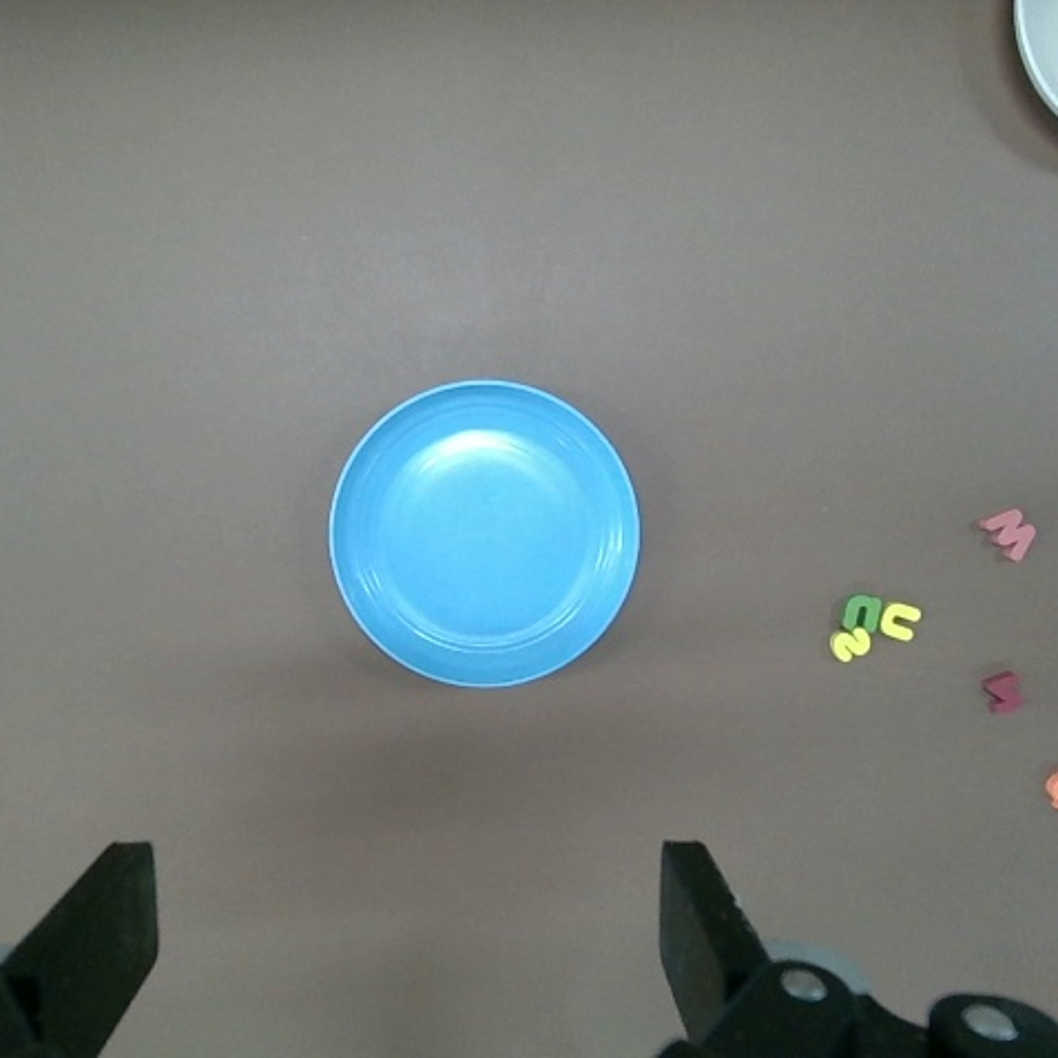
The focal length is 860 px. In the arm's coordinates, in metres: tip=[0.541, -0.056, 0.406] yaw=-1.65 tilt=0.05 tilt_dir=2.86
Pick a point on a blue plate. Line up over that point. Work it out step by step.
Blue plate: pixel (485, 516)
Going straight down, the gripper lands at: (455, 548)
Error right in the image ≈ 0.020 m
Error up in the image ≈ 0.021 m
Image right, in the arm's axes = (cos(yaw), sin(yaw)) = (cos(-1.65), sin(-1.65)) = (-0.079, -0.997)
Image up, in the arm's axes = (-sin(yaw), cos(yaw)) = (0.997, -0.079)
Move = error right * image right + error up * image up = 0.020 * (-0.079, -0.997) + 0.021 * (0.997, -0.079) = (0.019, -0.022) m
New position = tip + move = (0.541, -0.056) + (0.019, -0.022) = (0.560, -0.078) m
Length of the move = sqrt(0.019^2 + (-0.022)^2) = 0.029 m
Already lined up (within 0.02 m)? 0.029 >= 0.02, so no
